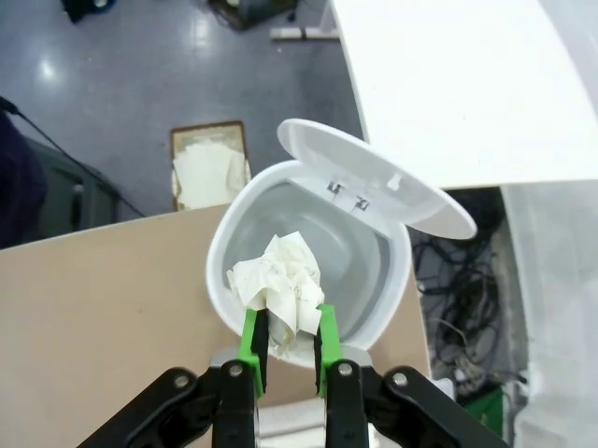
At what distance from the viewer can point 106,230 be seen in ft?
1.082

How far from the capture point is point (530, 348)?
1238mm

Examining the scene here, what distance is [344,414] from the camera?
80 millimetres

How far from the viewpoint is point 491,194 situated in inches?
53.10

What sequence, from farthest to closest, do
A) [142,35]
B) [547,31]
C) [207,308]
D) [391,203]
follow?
[142,35] > [547,31] > [207,308] > [391,203]

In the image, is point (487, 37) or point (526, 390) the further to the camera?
point (526, 390)

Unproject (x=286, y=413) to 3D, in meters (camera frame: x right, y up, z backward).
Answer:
(-0.014, -0.195, -0.329)

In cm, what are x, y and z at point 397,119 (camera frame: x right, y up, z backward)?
(12.7, 14.6, -41.1)

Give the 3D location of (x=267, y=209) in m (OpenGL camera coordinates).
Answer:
(-0.024, 0.017, -0.253)

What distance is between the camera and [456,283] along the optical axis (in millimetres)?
1290

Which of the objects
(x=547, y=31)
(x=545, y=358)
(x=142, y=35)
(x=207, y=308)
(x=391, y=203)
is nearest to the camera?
(x=391, y=203)

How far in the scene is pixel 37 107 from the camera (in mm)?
1156

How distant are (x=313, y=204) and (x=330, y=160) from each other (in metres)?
0.056

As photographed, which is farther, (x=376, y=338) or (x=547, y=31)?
(x=547, y=31)

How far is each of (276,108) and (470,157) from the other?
104.6 cm

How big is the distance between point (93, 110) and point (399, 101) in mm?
1327

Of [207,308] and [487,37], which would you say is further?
[487,37]

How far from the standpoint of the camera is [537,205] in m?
1.171

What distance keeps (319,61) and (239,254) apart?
4.606 feet

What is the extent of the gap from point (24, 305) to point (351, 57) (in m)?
0.526

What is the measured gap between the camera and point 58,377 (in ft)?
0.964

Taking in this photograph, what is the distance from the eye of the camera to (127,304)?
1.056 feet

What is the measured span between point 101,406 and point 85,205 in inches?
31.21
